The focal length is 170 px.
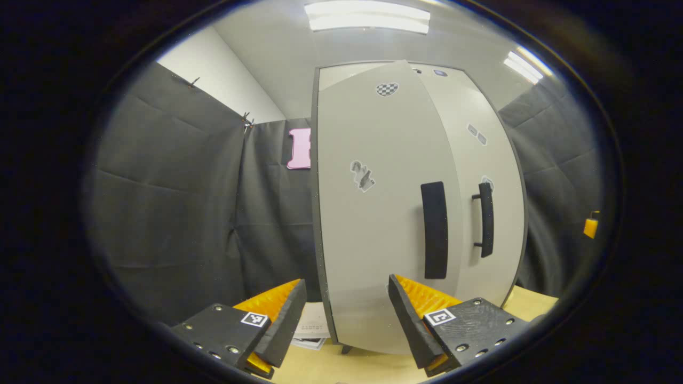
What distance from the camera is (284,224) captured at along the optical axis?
3.113 ft

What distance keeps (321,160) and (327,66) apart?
1.411 feet

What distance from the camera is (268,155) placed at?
1054 millimetres

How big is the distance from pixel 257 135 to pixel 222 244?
35.09 inches

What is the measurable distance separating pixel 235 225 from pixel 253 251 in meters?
0.216

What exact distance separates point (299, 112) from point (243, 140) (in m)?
1.701

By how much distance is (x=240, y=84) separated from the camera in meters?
1.157

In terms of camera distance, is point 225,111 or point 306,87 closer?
point 225,111

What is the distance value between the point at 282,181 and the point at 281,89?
1729 mm

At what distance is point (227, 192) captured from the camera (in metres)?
0.876

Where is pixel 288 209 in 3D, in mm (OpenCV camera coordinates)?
(-324, 104, 973)

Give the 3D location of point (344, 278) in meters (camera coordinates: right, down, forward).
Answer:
(0.002, 0.194, 0.311)

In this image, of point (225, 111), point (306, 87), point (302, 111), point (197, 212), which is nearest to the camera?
point (197, 212)

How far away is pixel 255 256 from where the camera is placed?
0.878 metres

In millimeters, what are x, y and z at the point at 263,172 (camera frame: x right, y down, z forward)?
(-519, -166, 1020)

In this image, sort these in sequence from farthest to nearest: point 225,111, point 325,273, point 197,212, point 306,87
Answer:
point 306,87 > point 225,111 > point 197,212 > point 325,273

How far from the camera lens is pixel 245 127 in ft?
3.544

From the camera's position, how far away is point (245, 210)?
36.93 inches

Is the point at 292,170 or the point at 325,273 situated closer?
the point at 325,273

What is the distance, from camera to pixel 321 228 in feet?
1.164

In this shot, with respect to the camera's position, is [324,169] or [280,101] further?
[280,101]

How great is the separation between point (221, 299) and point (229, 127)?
1.251 metres

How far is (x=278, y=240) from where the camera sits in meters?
0.921
